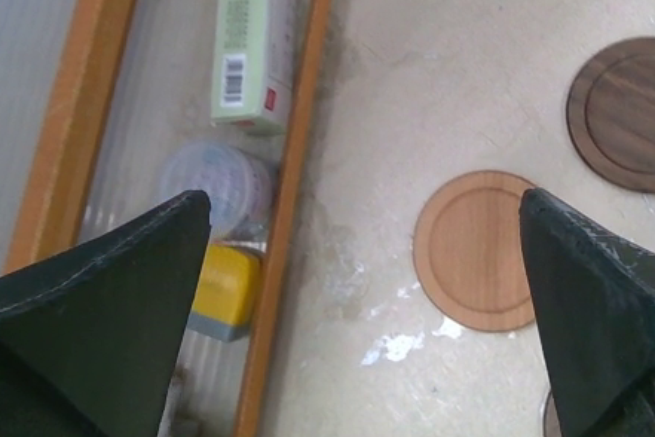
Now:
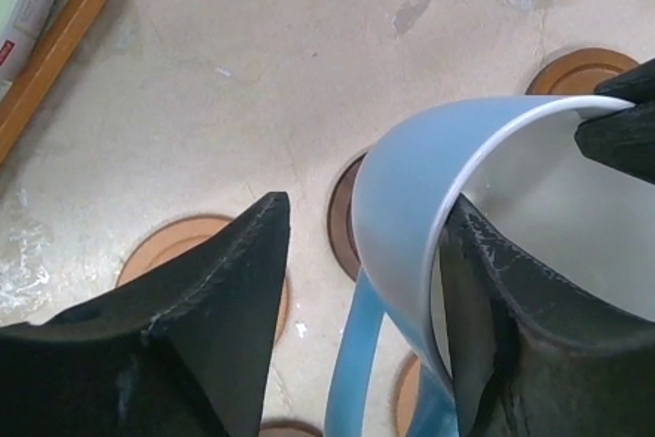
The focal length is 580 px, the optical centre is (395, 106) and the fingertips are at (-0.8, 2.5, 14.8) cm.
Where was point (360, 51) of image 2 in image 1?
out of view
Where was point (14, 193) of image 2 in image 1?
[317, 211]
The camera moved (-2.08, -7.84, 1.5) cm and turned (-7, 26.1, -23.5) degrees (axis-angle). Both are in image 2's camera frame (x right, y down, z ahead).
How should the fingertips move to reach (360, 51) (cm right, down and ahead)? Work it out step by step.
Match in image 1: out of view, so can't triangulate
Depth ≈ 35.1 cm
Right of the camera = (x - centre x) × depth / focal length = (360 - 395) × 35.1 / 580 = -2.1 cm
Down from the camera = (y - centre y) × depth / focal length = (51 - 106) × 35.1 / 580 = -3.3 cm
From the fingertips = (right, down, depth) - fingertips = (-2.1, -3.3, 35.1) - (-0.8, 2.5, 14.8) = (-1.3, -5.8, 20.3) cm
Between the fingers? no
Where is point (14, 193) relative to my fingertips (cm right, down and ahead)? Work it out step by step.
Match in image 1: (317, 211)
Lens distortion: small
With the camera's turn undone = (317, 211) rotated by (7, -26.1, 23.5) degrees = (-12, 45)
Shift in y = 45 - 193 = -148 px
Pixels from centre = 45 - 106 = -61 px
Depth = (focal length × move down - pixels from centre × move ahead) / shift = (580 × (-7.84) - (-61) × 1.5) / (-148) = (-4547.2 - (-91.5)) / (-148) = -4455.7 / (-148) = 30.1 cm
Right of the camera ≈ -20.1 cm
Down from the camera ≈ 4.6 cm
From the fingertips = (right, down, depth) - fingertips = (-20.1, 4.6, 30.1) - (-0.8, 2.5, 14.8) = (-19.3, 2.1, 15.3) cm
Between the fingers? no
